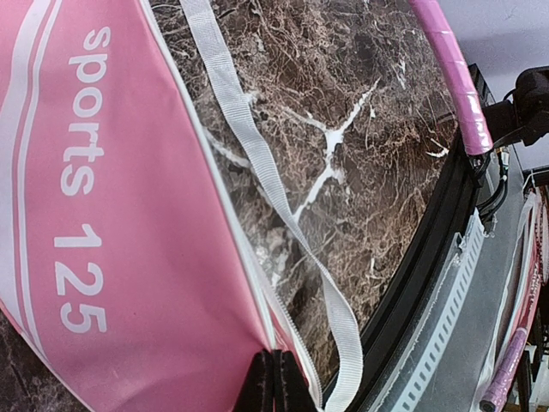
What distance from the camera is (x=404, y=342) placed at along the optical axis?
209 millimetres

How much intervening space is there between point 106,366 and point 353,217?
0.17m

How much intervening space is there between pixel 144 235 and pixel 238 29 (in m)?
0.15

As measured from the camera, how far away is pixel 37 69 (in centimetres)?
9.5

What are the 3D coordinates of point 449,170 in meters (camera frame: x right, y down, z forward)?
(0.201, -0.041, 0.282)

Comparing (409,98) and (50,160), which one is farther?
(409,98)

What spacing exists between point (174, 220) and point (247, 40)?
5.24 inches

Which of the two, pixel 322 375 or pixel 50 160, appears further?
pixel 322 375

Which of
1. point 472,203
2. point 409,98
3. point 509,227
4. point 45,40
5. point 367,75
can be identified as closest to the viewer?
point 45,40

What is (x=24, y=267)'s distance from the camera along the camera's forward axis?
0.09 metres

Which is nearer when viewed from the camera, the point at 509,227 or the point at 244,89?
the point at 244,89

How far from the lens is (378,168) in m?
0.22

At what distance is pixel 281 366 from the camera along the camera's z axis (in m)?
0.08

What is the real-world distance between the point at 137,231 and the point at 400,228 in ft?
0.64

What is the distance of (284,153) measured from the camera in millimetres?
176

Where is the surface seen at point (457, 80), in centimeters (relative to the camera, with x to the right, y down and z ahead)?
(15.7, -10.4, 19.2)

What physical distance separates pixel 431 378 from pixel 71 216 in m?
0.32

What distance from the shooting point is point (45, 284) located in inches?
3.58

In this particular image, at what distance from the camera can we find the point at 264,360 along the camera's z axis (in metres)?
0.08

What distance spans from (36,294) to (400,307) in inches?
9.40

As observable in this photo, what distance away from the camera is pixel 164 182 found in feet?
0.38

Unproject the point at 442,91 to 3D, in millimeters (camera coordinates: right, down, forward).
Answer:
(224, -148, 312)

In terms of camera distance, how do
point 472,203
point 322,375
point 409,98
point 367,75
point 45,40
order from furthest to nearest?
1. point 472,203
2. point 409,98
3. point 367,75
4. point 322,375
5. point 45,40
